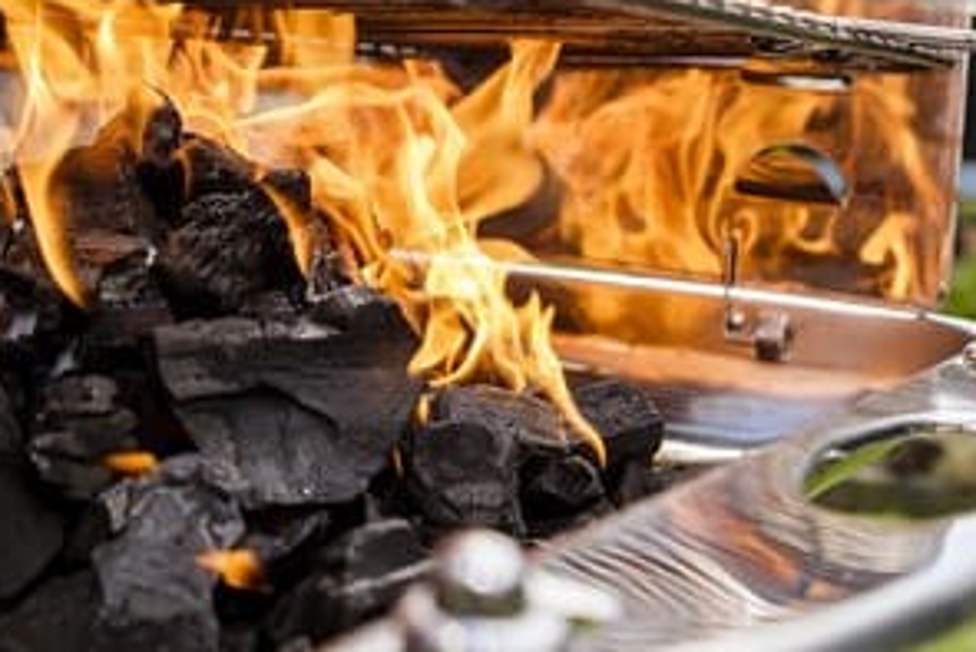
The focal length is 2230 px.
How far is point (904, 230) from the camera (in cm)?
79.6
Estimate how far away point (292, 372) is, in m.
0.604
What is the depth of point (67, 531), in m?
0.561
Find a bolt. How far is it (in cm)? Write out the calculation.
Location: (494, 610)
Endpoints: (398, 617), (617, 607)
Apparent span = √((617 - 398)² + (617 - 607)²) = 219 px
True span ≈ 4.0 cm
Depth = focal length · true span / apparent span = 2230 · 4.0 / 219 = 40.7 cm
